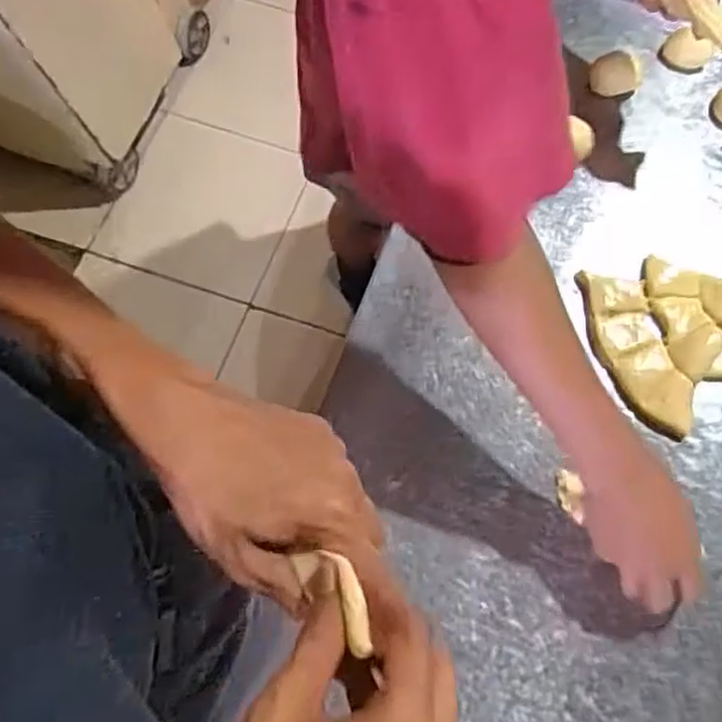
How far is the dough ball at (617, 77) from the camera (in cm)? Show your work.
Edge pixels: (589, 74), (640, 74)
True size ≈ 5.5 cm
Size in the image = 640 − 589 = 51 px
Focal length ≈ 680 px
Distance = focal length × true size ÷ size in the image = 680 × 5.5 ÷ 51 = 73.3 cm
